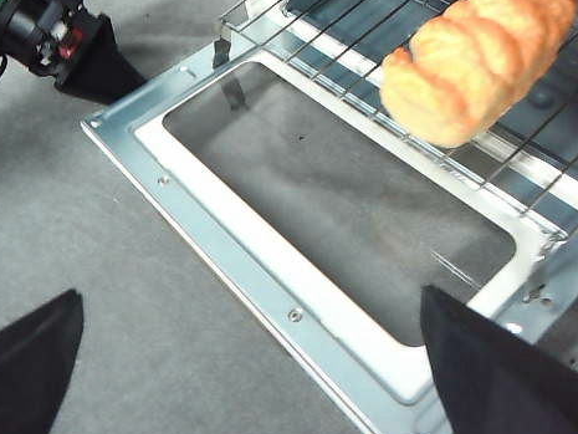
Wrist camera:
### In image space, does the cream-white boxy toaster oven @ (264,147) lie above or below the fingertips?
above

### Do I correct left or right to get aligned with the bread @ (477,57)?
right

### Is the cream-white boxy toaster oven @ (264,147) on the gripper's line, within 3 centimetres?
no

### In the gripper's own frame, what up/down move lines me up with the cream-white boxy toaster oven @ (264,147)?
2.4 inches down

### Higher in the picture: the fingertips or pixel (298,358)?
the fingertips

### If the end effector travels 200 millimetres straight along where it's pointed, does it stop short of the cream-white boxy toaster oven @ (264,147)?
yes

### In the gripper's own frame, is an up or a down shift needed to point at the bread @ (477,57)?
up

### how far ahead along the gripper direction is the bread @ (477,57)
6.3 inches

